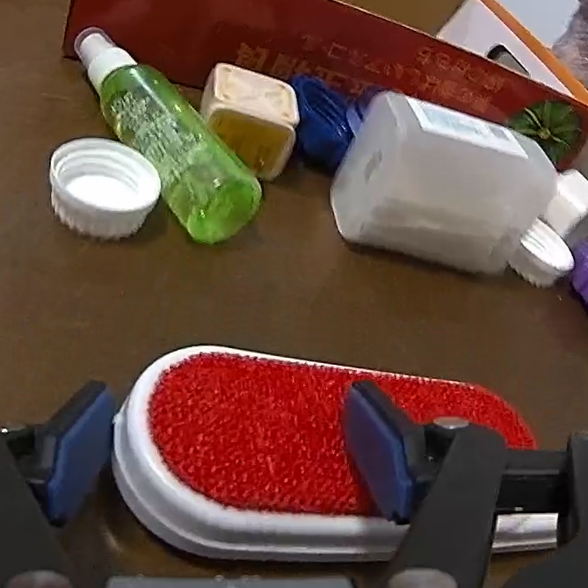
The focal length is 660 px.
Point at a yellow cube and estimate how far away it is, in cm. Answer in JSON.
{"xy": [250, 106], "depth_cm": 27.8}
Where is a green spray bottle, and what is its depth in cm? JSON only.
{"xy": [176, 150], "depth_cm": 24.5}
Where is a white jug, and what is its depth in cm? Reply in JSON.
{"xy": [439, 185], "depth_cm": 26.2}
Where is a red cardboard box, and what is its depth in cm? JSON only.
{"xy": [325, 10], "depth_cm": 31.5}
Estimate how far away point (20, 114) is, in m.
0.28
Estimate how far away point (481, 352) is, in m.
0.26
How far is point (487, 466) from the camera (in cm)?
8.7
